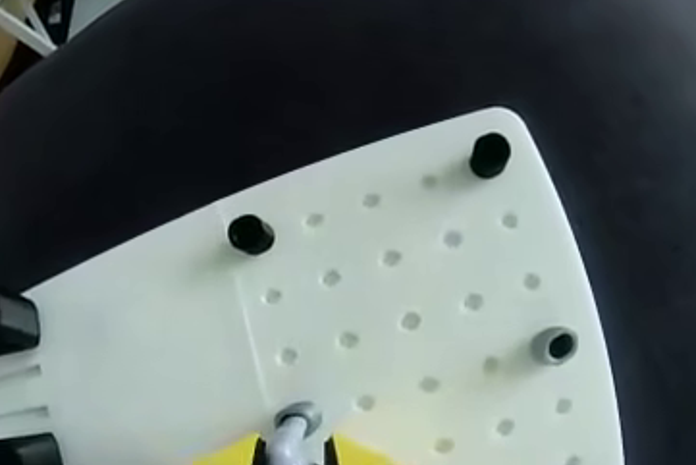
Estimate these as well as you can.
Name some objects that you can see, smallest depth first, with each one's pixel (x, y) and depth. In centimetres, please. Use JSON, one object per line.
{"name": "black cylindrical peg", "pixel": [490, 151], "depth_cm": 11.4}
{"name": "black cylindrical peg", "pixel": [249, 234], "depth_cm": 13.1}

